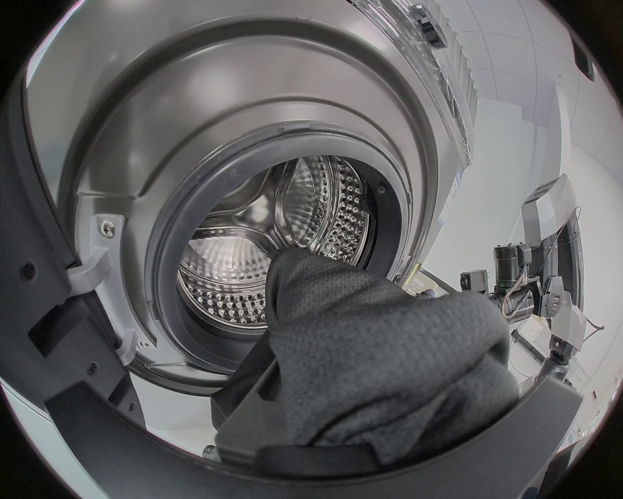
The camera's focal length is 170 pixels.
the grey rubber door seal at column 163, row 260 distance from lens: 8 centimetres
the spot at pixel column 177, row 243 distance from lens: 8 centimetres
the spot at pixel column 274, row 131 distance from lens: 8 centimetres
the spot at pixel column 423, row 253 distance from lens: 30 centimetres
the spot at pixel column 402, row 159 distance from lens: 16 centimetres
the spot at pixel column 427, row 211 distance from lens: 23 centimetres
